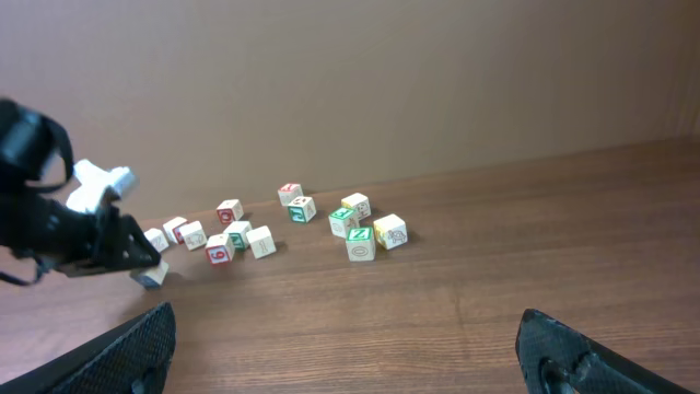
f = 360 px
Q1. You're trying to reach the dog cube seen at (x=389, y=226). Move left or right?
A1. The side of the gripper that the dog cube seen at (x=389, y=226) is on is the right.

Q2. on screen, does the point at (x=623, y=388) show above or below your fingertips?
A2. In the camera image, the point at (x=623, y=388) is below the fingertips.

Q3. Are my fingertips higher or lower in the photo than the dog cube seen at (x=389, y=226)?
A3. In the photo, the fingertips appear lower than the dog cube seen at (x=389, y=226).

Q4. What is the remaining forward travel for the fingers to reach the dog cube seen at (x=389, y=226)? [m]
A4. Looking down the gripper's axis, the fingertips are behind the dog cube seen at (x=389, y=226) by 0.313 metres.

